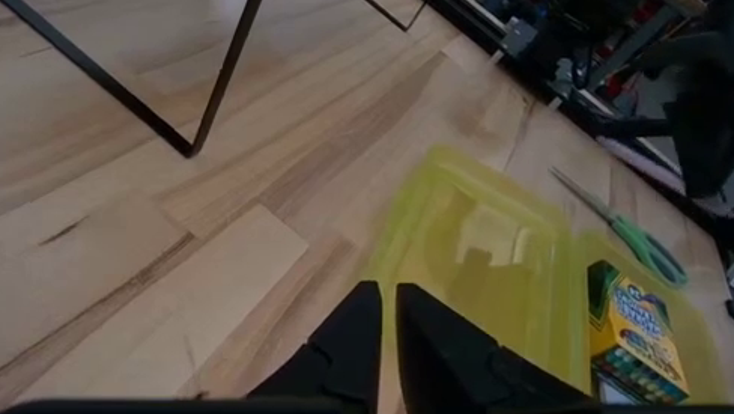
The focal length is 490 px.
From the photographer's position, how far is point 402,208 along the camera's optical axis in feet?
1.209

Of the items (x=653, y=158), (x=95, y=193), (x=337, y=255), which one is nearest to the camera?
(x=95, y=193)

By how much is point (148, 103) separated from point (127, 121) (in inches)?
0.94

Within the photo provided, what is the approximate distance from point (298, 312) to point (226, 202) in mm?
80

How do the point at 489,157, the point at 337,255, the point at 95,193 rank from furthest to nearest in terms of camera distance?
the point at 489,157 > the point at 337,255 > the point at 95,193

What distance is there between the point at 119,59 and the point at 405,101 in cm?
26.8

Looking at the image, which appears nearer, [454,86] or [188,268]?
[188,268]

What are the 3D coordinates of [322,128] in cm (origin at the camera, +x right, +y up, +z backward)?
(-3.6, 6.2, -39.0)

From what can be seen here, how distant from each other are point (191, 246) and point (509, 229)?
27.2 cm

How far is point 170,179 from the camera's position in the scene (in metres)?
0.278

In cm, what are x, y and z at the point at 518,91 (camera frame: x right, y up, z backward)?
(20.9, 16.1, -69.2)

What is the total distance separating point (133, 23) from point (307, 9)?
0.690 ft

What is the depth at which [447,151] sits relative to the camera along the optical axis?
0.442 metres

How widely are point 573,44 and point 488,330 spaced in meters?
0.523

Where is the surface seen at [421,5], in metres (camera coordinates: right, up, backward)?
(0.078, 0.291, -0.716)

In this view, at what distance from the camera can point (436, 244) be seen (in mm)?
363

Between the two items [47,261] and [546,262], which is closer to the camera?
[47,261]

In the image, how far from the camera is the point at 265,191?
1.022ft

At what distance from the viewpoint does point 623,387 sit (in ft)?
1.174

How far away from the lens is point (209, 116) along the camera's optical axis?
11.09 inches

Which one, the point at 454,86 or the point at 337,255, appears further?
the point at 454,86

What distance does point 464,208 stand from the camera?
1.350 feet

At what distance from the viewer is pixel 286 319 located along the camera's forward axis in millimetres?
258
